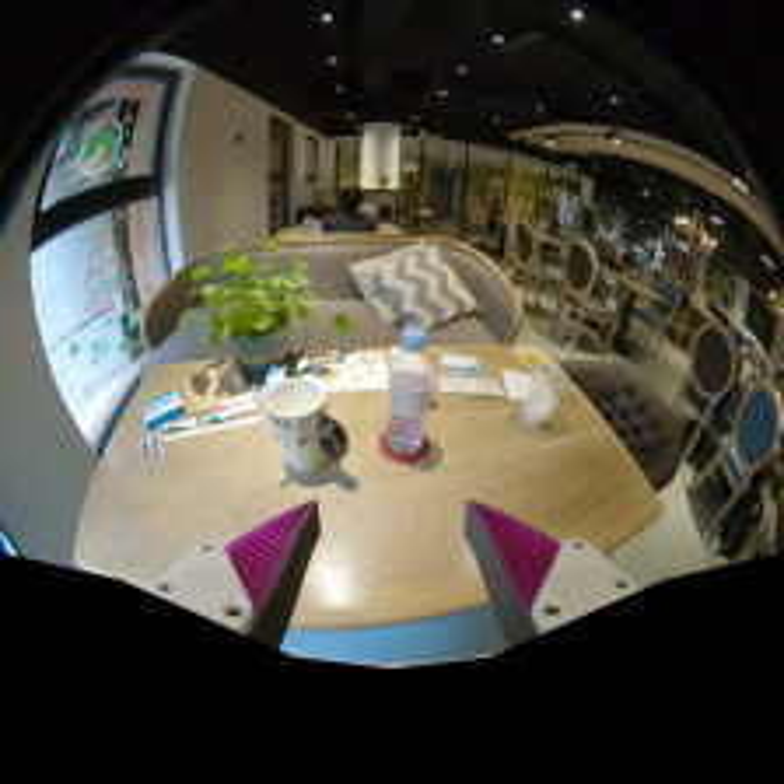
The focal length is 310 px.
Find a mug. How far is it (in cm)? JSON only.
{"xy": [309, 439], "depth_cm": 42.2}
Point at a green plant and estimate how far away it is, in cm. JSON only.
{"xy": [260, 299], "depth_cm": 54.1}
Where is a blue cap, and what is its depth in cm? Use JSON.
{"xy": [414, 337], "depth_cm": 40.4}
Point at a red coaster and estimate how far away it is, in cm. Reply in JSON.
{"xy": [421, 449], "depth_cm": 52.4}
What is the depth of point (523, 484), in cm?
46.6
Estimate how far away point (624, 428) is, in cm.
85.6
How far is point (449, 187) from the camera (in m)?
5.190
